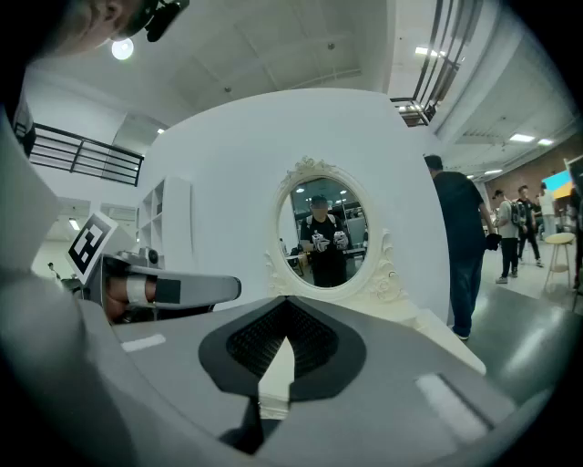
Point (260,259) — depth?
Answer:
777 millimetres
I want to know how far point (394,180) is from the camera.
Answer:
545 millimetres
Is point (281,164) more than 300 millimetres from where the picture was taken?
Answer:
yes
Can you estimate how far point (296,200) is from point (234,268)?
Answer:
582 millimetres
Determine whether point (192,237) is located at a distance greater than 600 millimetres from the camera.
Answer:
yes
Checking: how far is point (260,259) from point (192,237)?
Answer:
698 millimetres
How far is it from point (394,180) over to point (281,164)?
Answer:
595 millimetres
Say the depth of point (296,200).
Answer:
716 millimetres
